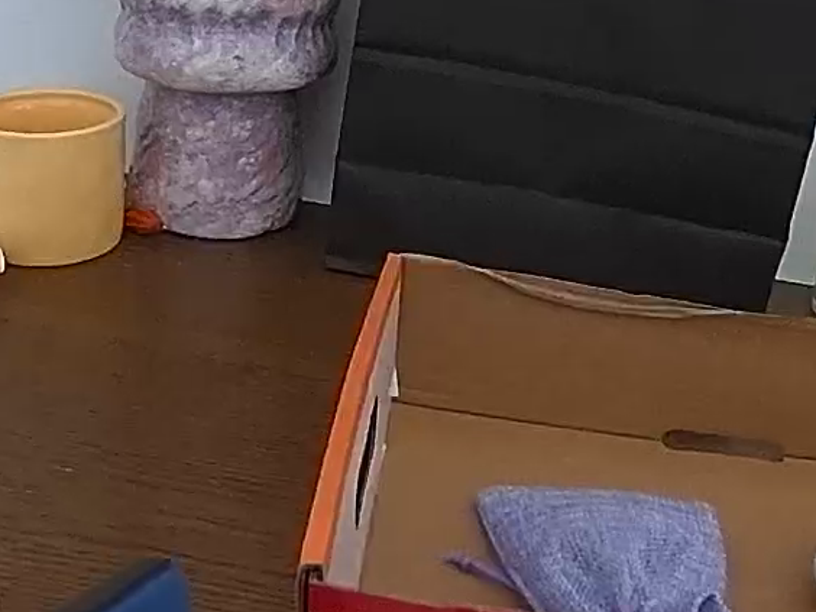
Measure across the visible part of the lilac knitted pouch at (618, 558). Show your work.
Real span ≈ 8.9 cm
Edge pixels: (487, 548), (727, 568)
Span in pixels = sqrt((727 - 487)^2 + (568 - 548)^2) = 241 px
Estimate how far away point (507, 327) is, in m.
0.478
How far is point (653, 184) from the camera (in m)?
0.591
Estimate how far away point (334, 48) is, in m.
0.618
